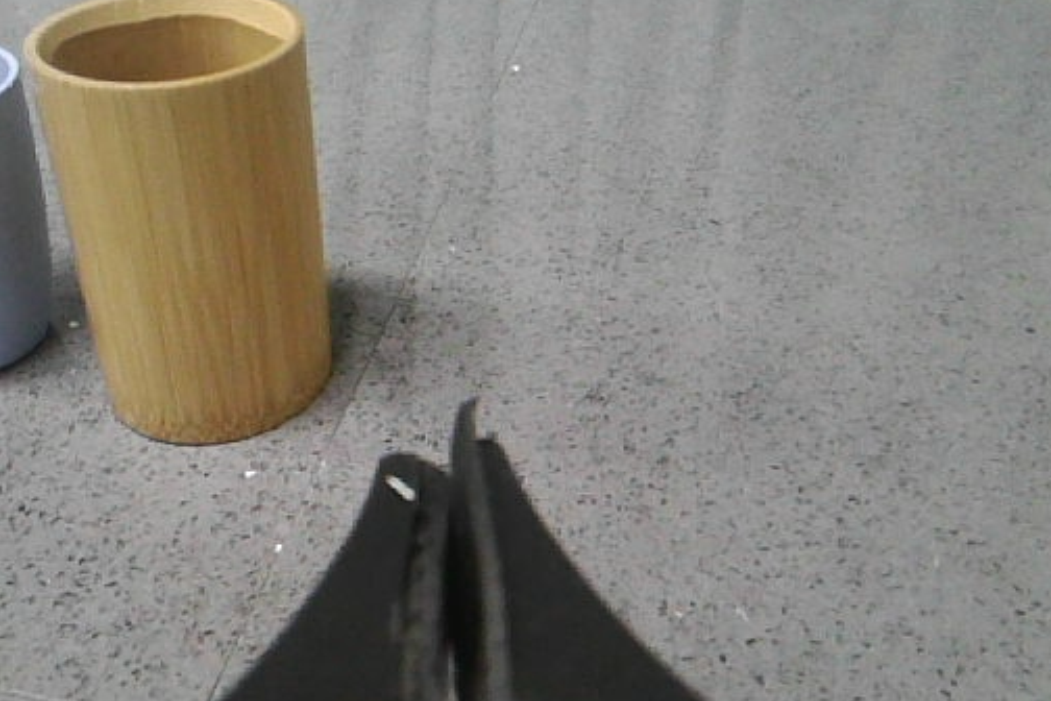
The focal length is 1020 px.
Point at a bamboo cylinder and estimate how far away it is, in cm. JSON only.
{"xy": [174, 99], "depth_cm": 28.0}
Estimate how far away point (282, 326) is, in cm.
33.4
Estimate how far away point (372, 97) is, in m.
0.585
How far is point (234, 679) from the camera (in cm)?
27.1
